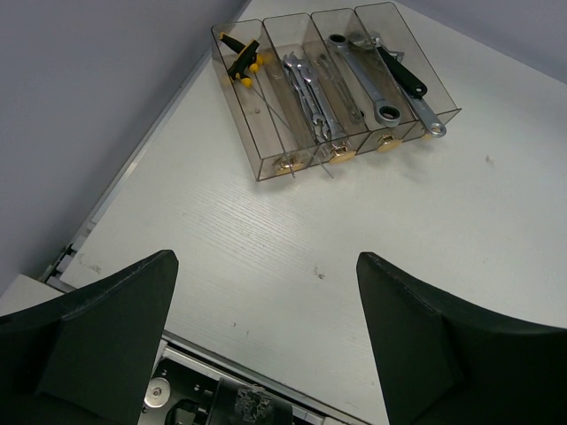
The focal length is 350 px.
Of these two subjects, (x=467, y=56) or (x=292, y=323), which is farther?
(x=467, y=56)

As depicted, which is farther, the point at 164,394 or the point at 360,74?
the point at 360,74

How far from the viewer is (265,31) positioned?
531 millimetres

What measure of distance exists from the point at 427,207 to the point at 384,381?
1.460 feet

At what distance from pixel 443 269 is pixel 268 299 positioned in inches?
9.87

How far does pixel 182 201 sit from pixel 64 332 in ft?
1.303

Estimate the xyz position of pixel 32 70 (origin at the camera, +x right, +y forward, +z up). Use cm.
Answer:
(-21.4, 29.5, 12.8)

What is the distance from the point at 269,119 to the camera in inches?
20.52

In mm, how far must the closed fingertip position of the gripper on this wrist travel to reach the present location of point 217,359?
300

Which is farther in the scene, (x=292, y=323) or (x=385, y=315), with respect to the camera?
(x=292, y=323)

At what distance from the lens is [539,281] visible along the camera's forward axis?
50.2cm

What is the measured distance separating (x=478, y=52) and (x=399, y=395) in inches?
29.19

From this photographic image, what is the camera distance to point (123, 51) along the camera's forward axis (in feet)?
1.298

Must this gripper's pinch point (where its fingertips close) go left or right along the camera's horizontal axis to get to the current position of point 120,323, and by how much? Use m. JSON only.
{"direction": "left", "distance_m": 0.040}

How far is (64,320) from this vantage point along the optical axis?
0.073 m

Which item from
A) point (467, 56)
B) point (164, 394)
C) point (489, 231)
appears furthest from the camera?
point (467, 56)

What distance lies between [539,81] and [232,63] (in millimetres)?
576

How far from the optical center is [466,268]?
1.608 ft

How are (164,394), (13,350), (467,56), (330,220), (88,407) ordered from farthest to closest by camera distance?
1. (467,56)
2. (330,220)
3. (164,394)
4. (88,407)
5. (13,350)

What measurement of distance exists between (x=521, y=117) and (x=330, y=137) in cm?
37.1

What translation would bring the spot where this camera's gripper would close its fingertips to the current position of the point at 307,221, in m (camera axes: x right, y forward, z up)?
(0.044, 0.327, 0.012)

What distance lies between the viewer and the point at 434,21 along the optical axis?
658 mm

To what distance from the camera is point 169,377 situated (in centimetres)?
38.5

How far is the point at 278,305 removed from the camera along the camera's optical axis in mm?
432

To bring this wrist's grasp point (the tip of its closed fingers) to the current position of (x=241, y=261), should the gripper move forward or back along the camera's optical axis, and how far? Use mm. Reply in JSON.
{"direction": "forward", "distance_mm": 294}

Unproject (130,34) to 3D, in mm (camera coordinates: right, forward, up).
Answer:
(-172, 394, 212)

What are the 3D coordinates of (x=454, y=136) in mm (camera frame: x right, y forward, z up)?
(288, 568, 135)
